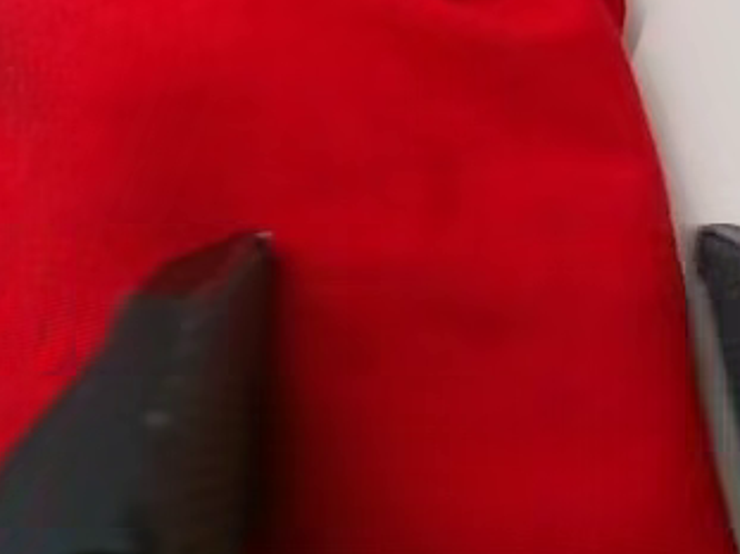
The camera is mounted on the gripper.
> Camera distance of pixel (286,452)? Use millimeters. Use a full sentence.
From where the picture was taken, pixel (286,452) is about 92 millimeters away.
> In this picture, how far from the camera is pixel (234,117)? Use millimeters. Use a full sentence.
Pixel (234,117) sits 98 millimeters from the camera.
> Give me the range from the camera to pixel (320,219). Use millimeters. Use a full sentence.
Pixel (320,219) sits 96 millimeters from the camera.
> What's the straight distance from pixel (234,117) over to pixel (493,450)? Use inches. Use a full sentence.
Pixel (234,117) and pixel (493,450) sit about 1.7 inches from each other.
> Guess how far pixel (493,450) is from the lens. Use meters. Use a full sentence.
The camera is separated from pixel (493,450) by 0.089 meters.
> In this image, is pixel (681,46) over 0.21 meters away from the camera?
No
